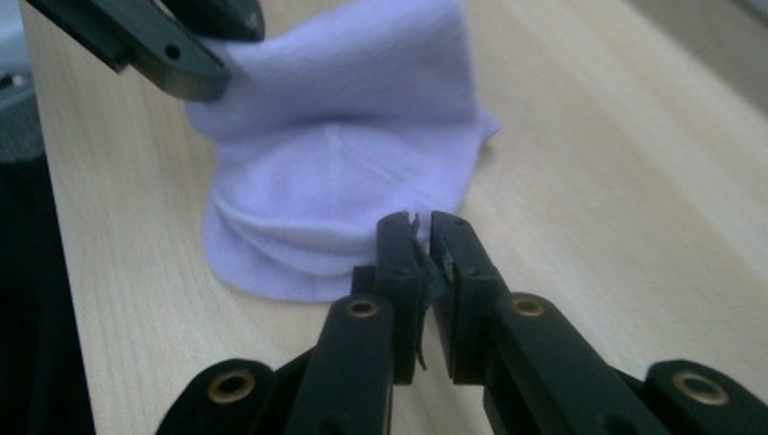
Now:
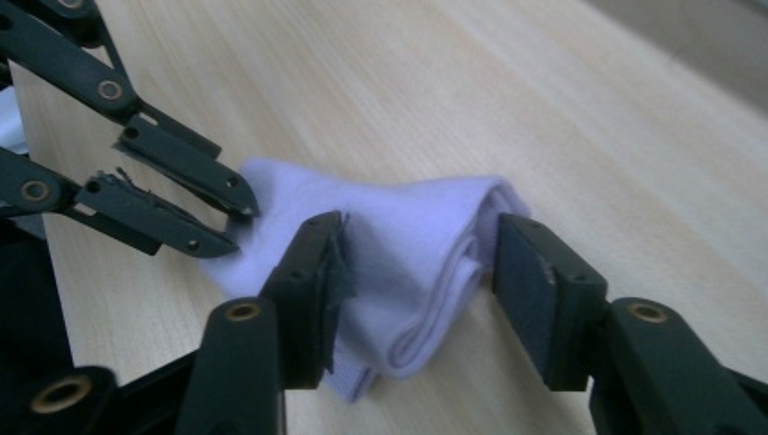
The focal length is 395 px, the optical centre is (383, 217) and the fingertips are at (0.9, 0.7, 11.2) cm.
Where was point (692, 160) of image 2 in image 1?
[700, 147]
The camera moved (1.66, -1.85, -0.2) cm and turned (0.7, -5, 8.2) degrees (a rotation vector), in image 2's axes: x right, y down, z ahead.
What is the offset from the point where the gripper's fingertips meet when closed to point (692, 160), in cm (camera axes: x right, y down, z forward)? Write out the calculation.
In image 1: (700, 147)
Lens distortion: small
Without the rotation = (700, 147) rotated by (-0.7, 5, -8.2) degrees = (746, 96)
Shift in y = 96 - 160 = -64 px
Pixels from centre = 96 - 217 = -121 px
Depth = (focal length · move down - pixels from centre · move ahead) / shift = (395 · (-1.85) - (-121) · (-0.2)) / (-64) = (-730.75 - 24.2) / (-64) = -754.95 / (-64) = 11.8 cm
Right of the camera ≈ 9.4 cm
Down from the camera ≈ -1.7 cm
Offset = (right, down, depth) - fingertips = (9.4, -1.7, 11.8) - (0.9, 0.7, 11.2) = (8.5, -2.4, 0.6) cm
Between the fingers? no
